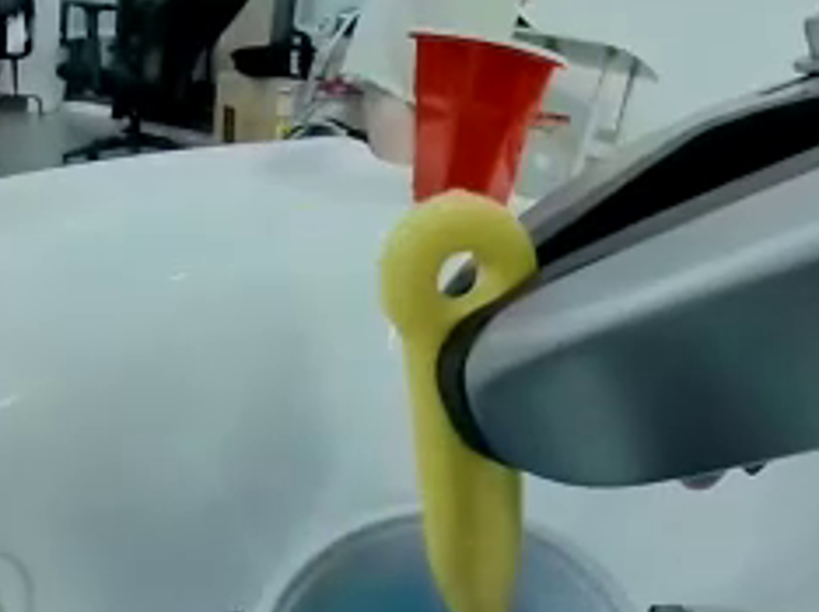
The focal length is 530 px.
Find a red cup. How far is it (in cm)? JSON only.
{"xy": [477, 113], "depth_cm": 21.5}
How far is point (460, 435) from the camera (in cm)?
7.1
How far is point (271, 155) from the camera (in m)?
0.261
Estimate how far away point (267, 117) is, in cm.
184.7
